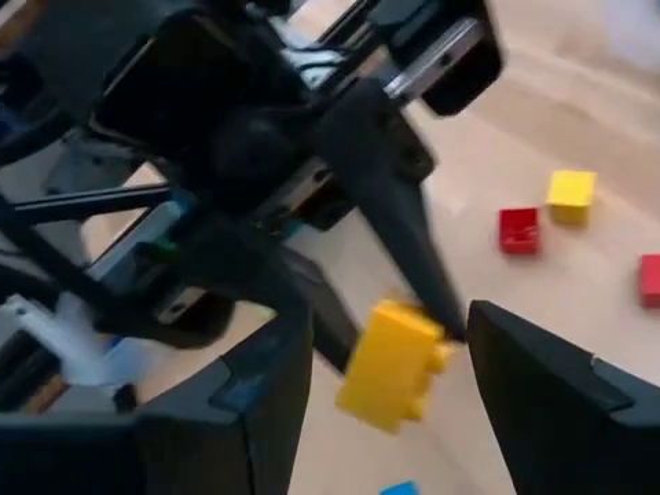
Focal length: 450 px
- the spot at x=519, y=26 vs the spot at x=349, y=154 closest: spot at x=349, y=154
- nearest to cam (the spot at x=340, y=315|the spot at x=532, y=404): spot at x=532, y=404
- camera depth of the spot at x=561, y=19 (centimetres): 44.1
